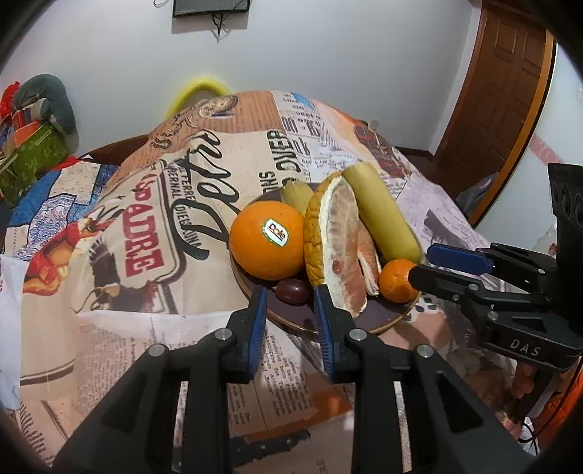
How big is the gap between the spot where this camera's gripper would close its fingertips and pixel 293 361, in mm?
58

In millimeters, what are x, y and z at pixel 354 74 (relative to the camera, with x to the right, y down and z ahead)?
(426, -1092, 1194)

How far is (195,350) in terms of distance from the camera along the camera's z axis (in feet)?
0.222

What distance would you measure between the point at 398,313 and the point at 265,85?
1387 mm

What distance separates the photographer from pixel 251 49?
3.015 ft

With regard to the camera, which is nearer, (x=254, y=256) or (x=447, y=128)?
(x=254, y=256)

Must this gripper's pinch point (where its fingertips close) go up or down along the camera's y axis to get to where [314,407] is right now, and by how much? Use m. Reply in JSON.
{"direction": "down", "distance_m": 0.085}

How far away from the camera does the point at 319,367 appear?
144mm

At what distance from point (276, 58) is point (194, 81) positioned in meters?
0.494

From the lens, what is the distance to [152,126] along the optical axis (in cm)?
105.4

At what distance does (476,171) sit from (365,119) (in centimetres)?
113.1

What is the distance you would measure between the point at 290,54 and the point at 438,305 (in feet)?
4.621

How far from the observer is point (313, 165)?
37.1cm

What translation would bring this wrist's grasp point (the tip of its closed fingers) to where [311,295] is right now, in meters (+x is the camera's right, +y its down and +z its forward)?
(0.016, 0.013, 0.042)

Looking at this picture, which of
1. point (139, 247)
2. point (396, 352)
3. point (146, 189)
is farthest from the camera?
point (146, 189)

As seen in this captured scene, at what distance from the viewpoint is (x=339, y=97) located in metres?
1.318

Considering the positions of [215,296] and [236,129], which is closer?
[215,296]

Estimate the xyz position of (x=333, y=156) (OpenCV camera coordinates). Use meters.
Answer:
(0.078, -0.149, 0.399)

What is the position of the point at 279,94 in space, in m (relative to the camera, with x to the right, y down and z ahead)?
(-0.033, -0.377, 0.514)

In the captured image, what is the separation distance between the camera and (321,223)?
0.503 feet

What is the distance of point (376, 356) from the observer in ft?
0.213

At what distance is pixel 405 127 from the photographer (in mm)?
1656

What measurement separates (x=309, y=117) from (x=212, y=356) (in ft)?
1.726

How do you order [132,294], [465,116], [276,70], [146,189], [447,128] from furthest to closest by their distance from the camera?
[447,128] > [465,116] > [276,70] > [146,189] > [132,294]

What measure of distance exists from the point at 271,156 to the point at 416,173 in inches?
13.08

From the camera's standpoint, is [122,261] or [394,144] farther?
[394,144]

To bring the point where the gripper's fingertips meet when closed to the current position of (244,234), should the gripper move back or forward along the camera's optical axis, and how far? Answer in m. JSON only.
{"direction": "forward", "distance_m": 0.027}
